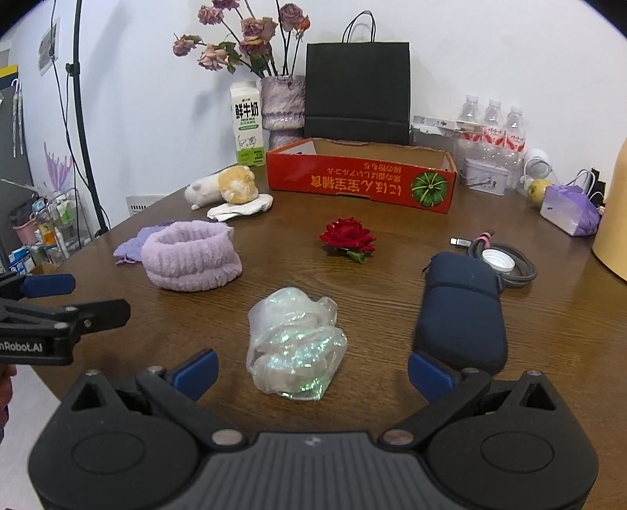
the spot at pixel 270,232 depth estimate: 37cm.
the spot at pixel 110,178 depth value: 113cm.
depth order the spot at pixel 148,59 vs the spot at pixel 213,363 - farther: The spot at pixel 148,59.
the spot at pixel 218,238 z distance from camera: 25cm.
